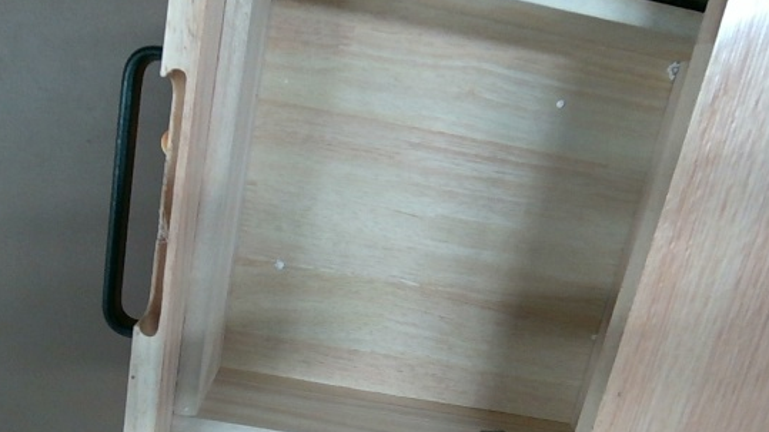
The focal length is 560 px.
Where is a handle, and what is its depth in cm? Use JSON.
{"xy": [121, 196], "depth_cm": 31.9}
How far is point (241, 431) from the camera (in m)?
0.33
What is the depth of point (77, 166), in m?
0.57
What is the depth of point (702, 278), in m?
0.26
